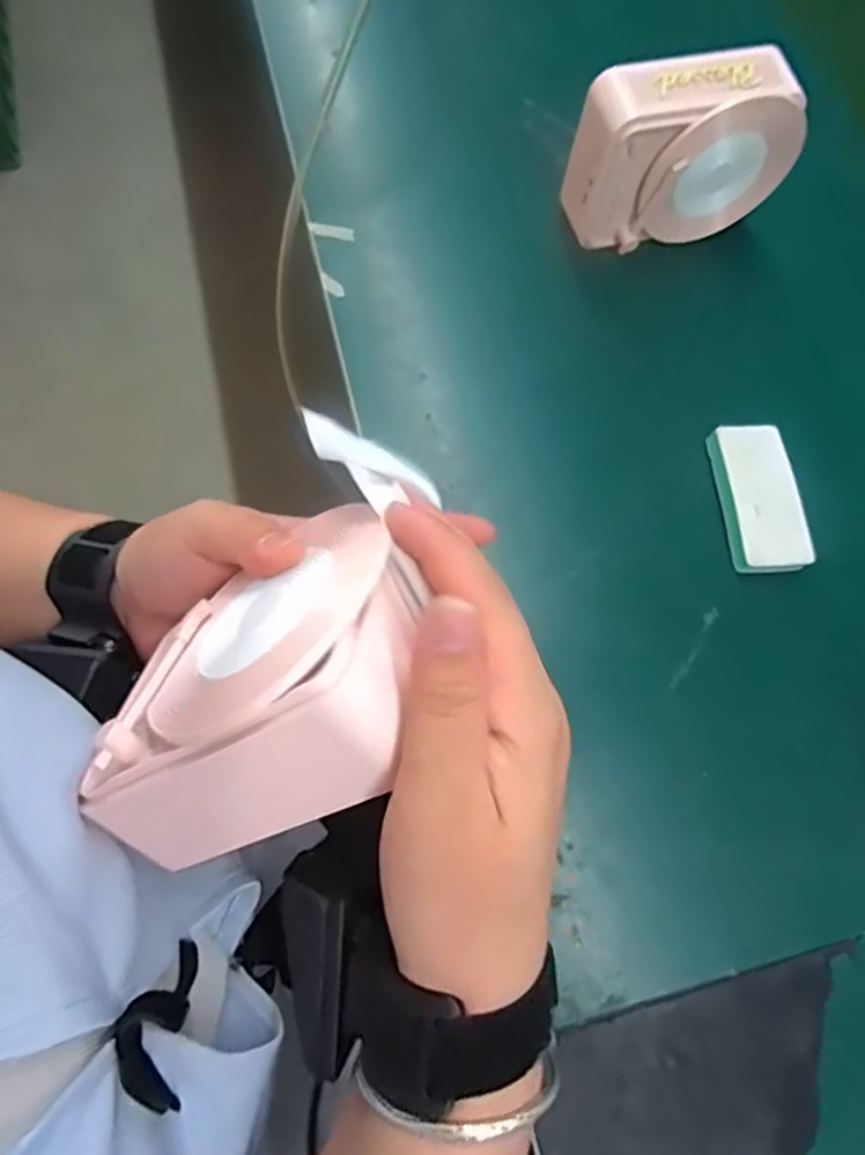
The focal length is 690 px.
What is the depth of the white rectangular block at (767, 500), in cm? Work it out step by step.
Edge pixels: (743, 425), (776, 574)
True span ≈ 9.1 cm
Span in pixels = √((776 - 743)² + (574 - 425)²) = 153 px
Distance from the camera = focal length × true span / span in pixels = 690 × 9.1 / 153 = 41.0 cm
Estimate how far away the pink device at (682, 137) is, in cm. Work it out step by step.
Edge pixels: (571, 147), (804, 146)
True span ≈ 15.0 cm
Span in pixels = √((804 - 571)² + (147 - 146)²) = 233 px
Distance from the camera = focal length × true span / span in pixels = 690 × 15.0 / 233 = 44.4 cm
